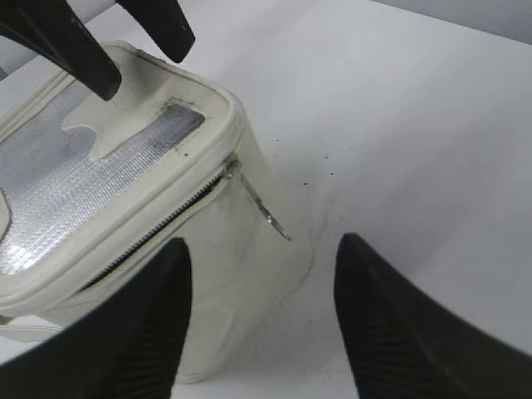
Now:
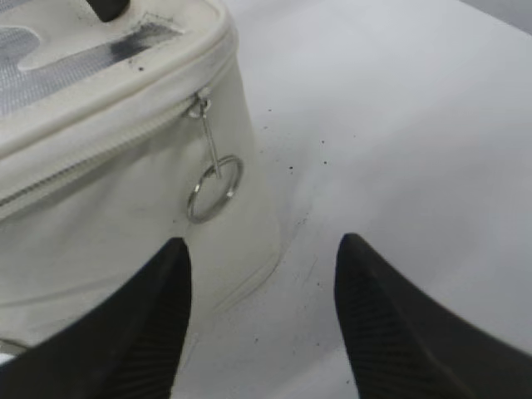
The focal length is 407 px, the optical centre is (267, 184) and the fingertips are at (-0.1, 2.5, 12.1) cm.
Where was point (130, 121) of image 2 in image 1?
[187, 190]
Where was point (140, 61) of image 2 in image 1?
[184, 148]
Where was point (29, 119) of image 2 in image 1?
[123, 204]
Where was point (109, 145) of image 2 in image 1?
[176, 207]
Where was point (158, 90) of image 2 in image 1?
[200, 164]
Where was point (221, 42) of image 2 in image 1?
[233, 122]
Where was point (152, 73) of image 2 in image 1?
[194, 157]
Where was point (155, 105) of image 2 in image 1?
[200, 174]
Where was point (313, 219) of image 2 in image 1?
[332, 220]
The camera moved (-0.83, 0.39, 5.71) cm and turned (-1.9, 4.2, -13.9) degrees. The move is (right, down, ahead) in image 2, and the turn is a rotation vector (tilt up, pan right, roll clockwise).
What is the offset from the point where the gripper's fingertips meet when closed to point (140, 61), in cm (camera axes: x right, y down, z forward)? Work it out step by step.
Match in image 1: (184, 148)
Lens distortion: small
Without the rotation = (184, 148) rotated by (1.9, -4.2, 13.9) degrees = (165, 111)
Parallax in y = 111 − 61 = 50 px
Pixels from centre = 111 − 184 = -73 px
Depth = (focal length × move down − pixels from centre × move ahead) ÷ parallax = (407 × 0.39 − (-73) × 5.71) ÷ 50 = (158.73 − (-416.83)) ÷ 50 = 575.56 ÷ 50 = 11.5 cm
Right of the camera = (x − centre x) × depth ÷ focal length = (140 − 267) × 11.5 ÷ 407 = -3.6 cm
Down from the camera = (y − centre y) × depth ÷ focal length = (61 − 184) × 11.5 ÷ 407 = -3.5 cm
Offset = (right, down, depth) − fingertips = (-3.6, -3.5, 11.5) − (-0.1, 2.5, 12.1) = (-3.5, -6.0, -0.6) cm
Between the fingers? no
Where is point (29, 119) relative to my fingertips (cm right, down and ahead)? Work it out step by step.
Match in image 1: (123, 204)
Lens distortion: small
Without the rotation = (123, 204) rotated by (1.9, -4.2, 13.9) degrees = (90, 151)
Parallax in x = 90 − 29 = 61 px
Pixels from centre = 90 − 267 = -177 px
Depth = (focal length × move right − pixels from centre × move ahead) ÷ parallax = (407 × (-0.83) − (-177) × 5.71) ÷ 61 = (-337.81 − (-1010.67)) ÷ 61 = 672.86 ÷ 61 = 11.0 cm
Right of the camera = (x − centre x) × depth ÷ focal length = (29 − 267) × 11.0 ÷ 407 = -6.4 cm
Down from the camera = (y − centre y) × depth ÷ focal length = (119 − 184) × 11.0 ÷ 407 = -1.8 cm
Offset = (right, down, depth) − fingertips = (-6.4, -1.8, 11.0) − (-0.1, 2.5, 12.1) = (-6.3, -4.3, -1.1) cm
Between the fingers? no
